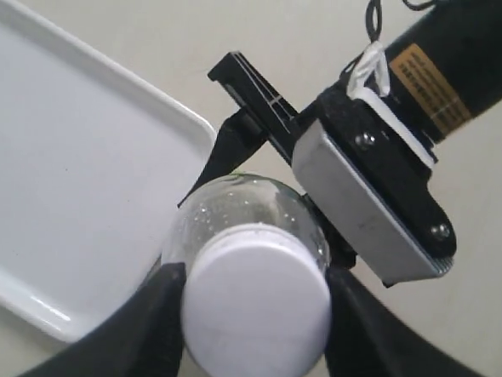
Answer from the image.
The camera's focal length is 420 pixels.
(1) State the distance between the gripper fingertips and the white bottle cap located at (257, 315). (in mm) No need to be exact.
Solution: About 21 millimeters
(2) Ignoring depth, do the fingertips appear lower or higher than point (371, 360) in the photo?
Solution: Higher
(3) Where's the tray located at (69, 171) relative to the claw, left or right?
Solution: Left
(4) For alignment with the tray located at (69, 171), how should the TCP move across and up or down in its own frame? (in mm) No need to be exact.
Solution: 145 millimeters to the left, then 33 millimeters down
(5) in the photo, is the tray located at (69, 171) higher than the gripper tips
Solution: Yes
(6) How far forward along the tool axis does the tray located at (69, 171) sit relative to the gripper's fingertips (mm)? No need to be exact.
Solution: About 209 millimeters
